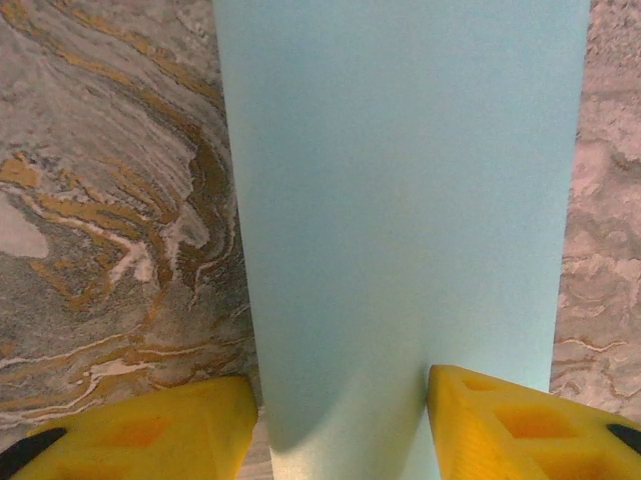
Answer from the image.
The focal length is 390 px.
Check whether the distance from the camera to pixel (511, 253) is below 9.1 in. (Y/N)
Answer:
Y
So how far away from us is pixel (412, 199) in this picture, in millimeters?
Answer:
86 mm
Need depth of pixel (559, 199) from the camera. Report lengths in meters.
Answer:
0.101 m
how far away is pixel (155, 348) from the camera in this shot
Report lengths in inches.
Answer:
3.2 in
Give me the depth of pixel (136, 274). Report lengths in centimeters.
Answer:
7.6 cm
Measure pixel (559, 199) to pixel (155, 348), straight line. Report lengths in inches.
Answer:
4.1 in
